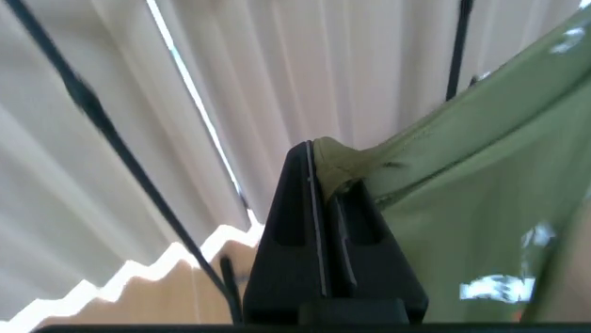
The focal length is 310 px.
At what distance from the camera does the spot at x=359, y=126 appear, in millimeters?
roughly 1068 mm

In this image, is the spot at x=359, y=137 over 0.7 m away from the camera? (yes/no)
yes

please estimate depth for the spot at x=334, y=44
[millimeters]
roughly 829 mm

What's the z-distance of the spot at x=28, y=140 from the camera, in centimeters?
roughly 72.8 cm

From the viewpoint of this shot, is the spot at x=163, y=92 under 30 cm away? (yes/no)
no

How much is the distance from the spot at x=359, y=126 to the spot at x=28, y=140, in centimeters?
roughly 92.6 cm

